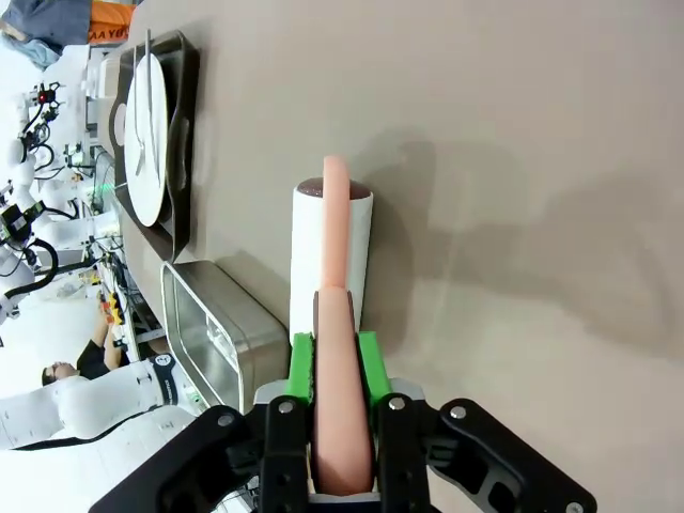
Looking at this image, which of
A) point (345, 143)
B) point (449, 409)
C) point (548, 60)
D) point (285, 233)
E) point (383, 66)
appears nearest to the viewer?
point (449, 409)

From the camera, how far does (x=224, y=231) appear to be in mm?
382

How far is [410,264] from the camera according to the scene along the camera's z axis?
0.215 metres

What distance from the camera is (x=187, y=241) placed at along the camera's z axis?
0.457 m

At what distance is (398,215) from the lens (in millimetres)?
216

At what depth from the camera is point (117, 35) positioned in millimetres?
2149

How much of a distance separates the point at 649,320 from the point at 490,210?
90 millimetres

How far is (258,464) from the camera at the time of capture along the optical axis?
0.358ft

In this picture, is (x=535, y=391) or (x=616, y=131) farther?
(x=535, y=391)

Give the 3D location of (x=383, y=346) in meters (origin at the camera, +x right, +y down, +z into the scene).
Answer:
(0.025, 0.053, 0.243)

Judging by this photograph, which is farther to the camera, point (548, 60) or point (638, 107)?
point (548, 60)

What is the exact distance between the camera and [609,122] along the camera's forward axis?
0.405 ft

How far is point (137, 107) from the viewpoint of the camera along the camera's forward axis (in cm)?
53.7

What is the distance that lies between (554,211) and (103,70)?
81.28 inches

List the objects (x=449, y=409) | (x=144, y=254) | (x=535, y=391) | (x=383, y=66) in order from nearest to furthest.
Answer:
(x=449, y=409) < (x=535, y=391) < (x=383, y=66) < (x=144, y=254)

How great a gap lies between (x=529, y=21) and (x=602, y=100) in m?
0.049

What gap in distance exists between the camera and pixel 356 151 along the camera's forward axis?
0.753 ft

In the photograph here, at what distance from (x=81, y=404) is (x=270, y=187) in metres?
0.664

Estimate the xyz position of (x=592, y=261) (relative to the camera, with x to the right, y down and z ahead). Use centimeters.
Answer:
(10.5, -0.1, 14.1)

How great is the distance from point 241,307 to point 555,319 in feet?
0.841

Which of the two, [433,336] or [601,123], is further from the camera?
[433,336]

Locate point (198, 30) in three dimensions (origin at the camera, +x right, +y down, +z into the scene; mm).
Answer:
(-167, -269, 368)

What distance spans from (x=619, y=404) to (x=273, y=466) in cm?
15.2
